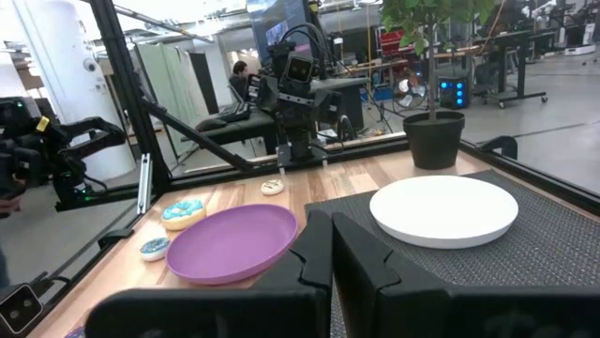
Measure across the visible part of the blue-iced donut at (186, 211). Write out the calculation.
Real size ≈ 7.4 cm
Edges: (163, 224), (201, 204)
Size in pixels = sqrt((201 - 163)^2 + (224 - 204)^2) = 43 px
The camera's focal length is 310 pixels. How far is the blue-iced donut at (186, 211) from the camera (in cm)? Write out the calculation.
Depth = focal length * real size / size in pixels = 310 * 7.4 / 43 = 53.3 cm
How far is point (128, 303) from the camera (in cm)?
3.5
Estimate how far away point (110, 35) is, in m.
0.644
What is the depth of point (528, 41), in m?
3.595
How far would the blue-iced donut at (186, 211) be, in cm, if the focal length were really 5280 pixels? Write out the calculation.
Depth = focal length * real size / size in pixels = 5280 * 7.4 / 43 = 908.7 cm
